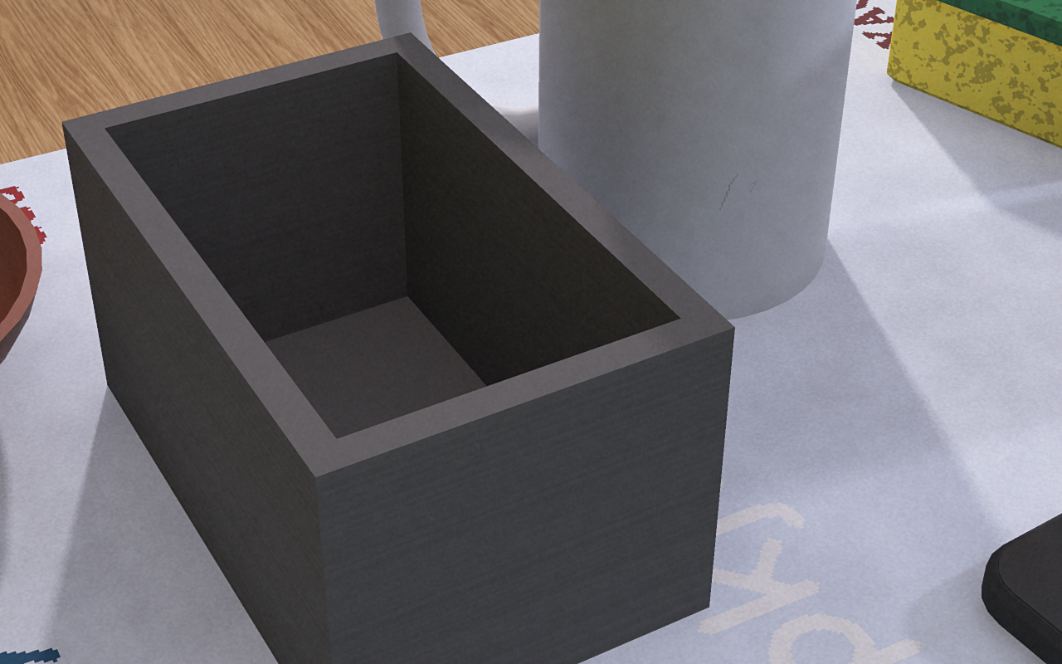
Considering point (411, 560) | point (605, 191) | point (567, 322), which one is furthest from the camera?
point (605, 191)

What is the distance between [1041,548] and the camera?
12.74 inches

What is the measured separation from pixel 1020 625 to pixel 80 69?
2.22 metres

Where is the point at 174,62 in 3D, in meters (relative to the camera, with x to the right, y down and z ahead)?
(-0.475, -0.359, 2.406)

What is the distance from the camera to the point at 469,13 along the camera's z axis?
2523 mm

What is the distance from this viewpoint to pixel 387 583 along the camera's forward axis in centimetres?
27.6

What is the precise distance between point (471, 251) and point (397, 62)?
41 mm

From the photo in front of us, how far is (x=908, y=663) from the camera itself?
312 millimetres

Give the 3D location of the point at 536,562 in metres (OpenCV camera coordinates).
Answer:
(0.001, 0.037, 0.291)

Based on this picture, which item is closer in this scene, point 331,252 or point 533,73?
point 331,252

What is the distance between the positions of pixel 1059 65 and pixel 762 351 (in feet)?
0.39

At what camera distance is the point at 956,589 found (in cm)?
32.7

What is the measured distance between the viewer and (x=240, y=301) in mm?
371

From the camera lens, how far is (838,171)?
441 millimetres

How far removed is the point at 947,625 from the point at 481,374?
106 mm

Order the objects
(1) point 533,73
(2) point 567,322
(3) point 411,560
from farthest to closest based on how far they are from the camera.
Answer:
(1) point 533,73, (2) point 567,322, (3) point 411,560

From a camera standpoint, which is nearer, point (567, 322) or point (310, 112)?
point (567, 322)

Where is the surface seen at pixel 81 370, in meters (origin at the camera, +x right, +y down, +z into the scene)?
(-0.094, 0.008, 0.376)

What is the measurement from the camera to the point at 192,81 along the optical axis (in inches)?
93.10

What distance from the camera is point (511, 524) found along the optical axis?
0.930ft

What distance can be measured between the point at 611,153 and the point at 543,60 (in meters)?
0.03

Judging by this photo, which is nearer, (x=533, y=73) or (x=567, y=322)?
(x=567, y=322)

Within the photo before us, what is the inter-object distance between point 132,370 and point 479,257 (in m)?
0.07
